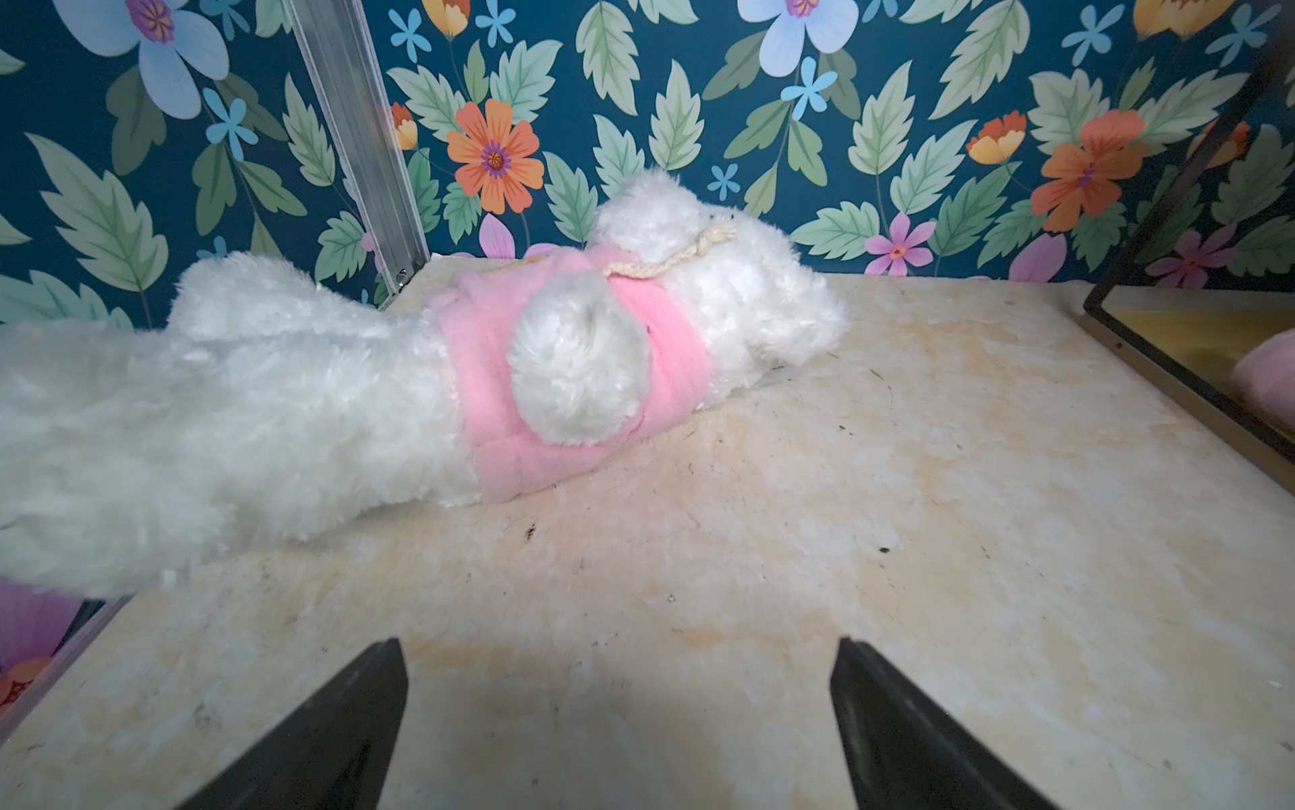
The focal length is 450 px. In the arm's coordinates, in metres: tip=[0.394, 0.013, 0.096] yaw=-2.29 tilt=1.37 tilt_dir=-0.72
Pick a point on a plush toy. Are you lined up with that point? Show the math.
Plush toy: pixel (213, 437)
Where the gripper would land if lowered vertically: (627, 789)
Error right in the image ≈ -0.113 m
Error up in the image ≈ 0.050 m
Image right, in the arm's axes = (cos(yaw), sin(yaw)) = (cos(-2.29), sin(-2.29)) = (-0.659, -0.752)
Image up, in the arm's axes = (-sin(yaw), cos(yaw)) = (0.752, -0.659)
Move = error right × image right + error up × image up = -0.113 × (-0.659, -0.752) + 0.050 × (0.752, -0.659) = (0.112, 0.052) m
Target = tip + move = (0.394, 0.013) + (0.112, 0.052) = (0.506, 0.065) m
Distance to move = √(0.112² + 0.052²) = 0.123 m
Lined up (within 0.02 m)? 0.123 ≥ 0.02, so no
